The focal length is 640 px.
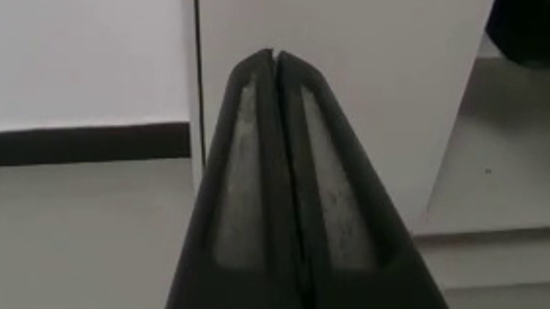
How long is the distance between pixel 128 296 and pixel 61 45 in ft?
0.987

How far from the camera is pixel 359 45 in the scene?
1.564 ft

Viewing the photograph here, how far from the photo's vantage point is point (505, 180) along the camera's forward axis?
2.387 feet

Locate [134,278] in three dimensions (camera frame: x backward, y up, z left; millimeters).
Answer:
(-760, -146, 168)

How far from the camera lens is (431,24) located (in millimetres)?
474

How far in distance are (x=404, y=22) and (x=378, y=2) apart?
3.0cm

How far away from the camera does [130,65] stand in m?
0.764

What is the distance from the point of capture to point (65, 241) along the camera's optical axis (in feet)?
2.576

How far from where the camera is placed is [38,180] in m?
0.842

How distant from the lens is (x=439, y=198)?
70.6 cm

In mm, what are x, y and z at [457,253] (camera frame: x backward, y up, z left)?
(-785, -114, -210)

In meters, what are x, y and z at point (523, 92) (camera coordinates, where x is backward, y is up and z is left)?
(-0.815, 0.077, -0.303)

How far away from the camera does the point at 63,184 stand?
2.754ft

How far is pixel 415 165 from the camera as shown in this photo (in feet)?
1.953

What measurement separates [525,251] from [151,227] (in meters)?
0.448

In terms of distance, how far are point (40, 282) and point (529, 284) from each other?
1.879 ft

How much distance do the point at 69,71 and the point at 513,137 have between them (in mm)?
529

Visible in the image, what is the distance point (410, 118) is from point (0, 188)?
0.556 m
